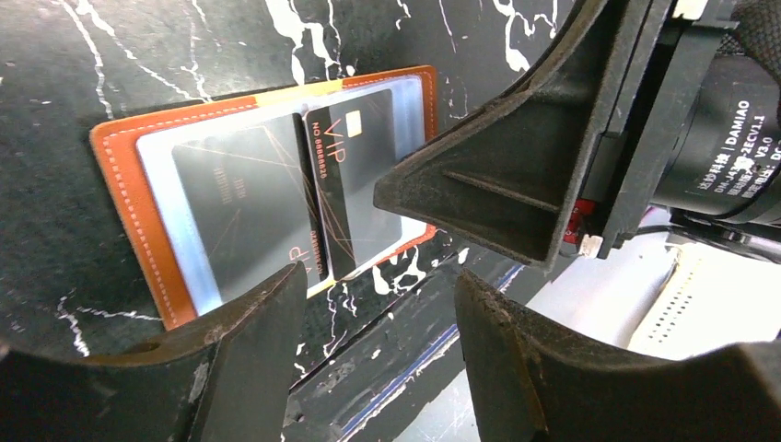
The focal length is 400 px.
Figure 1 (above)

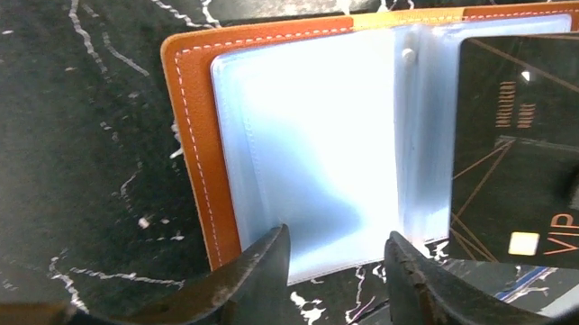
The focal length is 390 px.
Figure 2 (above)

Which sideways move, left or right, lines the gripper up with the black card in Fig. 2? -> right
